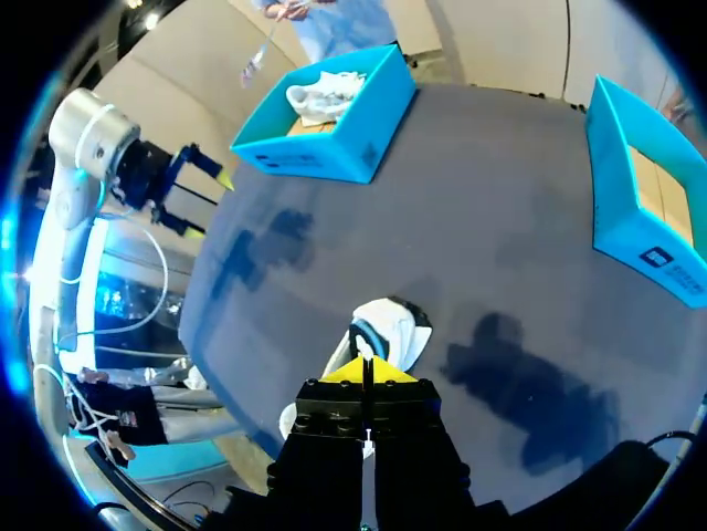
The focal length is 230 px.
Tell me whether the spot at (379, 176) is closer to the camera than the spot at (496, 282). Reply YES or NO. NO.
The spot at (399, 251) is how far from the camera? About 36.3 centimetres.
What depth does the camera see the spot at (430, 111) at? About 39.8 centimetres.
